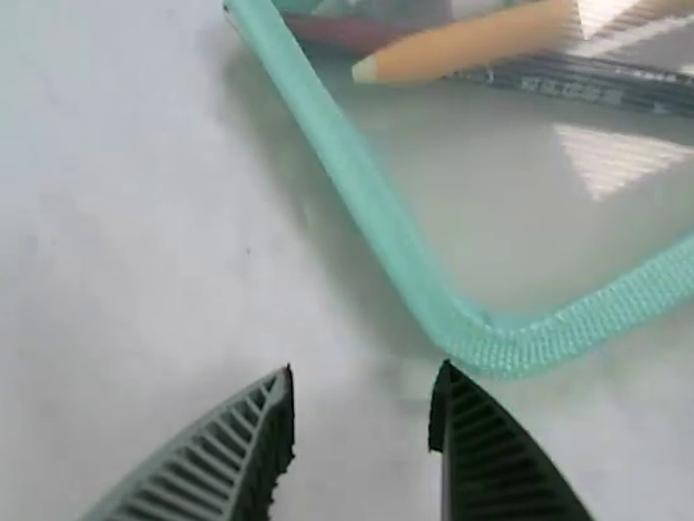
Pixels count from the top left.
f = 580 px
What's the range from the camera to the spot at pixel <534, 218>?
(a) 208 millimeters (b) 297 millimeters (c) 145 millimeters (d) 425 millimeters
c
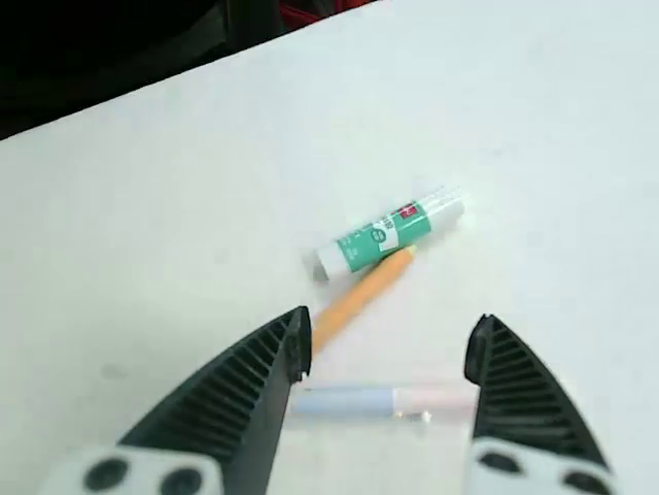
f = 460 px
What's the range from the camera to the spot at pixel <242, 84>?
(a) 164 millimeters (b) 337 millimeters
b
